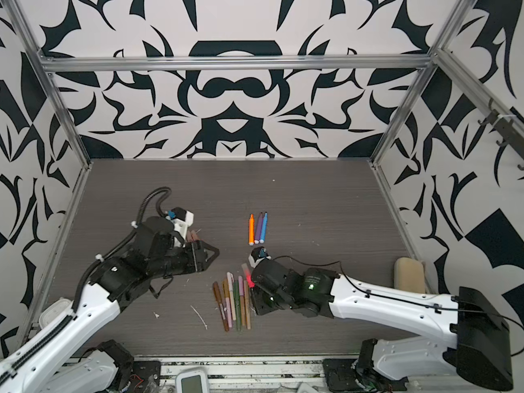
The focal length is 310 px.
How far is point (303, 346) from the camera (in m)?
0.799
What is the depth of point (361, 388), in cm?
73.2
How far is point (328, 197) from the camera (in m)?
1.116
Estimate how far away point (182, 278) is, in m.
0.918
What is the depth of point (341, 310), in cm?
52.8
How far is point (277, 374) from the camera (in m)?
0.769
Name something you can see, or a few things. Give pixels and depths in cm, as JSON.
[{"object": "purple highlighter pen", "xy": [258, 229], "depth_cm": 101.6}, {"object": "blue highlighter pen", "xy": [265, 223], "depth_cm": 102.9}, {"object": "orange highlighter pen", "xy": [251, 218], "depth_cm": 104.6}]
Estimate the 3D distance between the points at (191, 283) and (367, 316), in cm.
51.9
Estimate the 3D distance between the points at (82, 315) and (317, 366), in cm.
59.8
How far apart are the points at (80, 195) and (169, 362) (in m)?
0.703
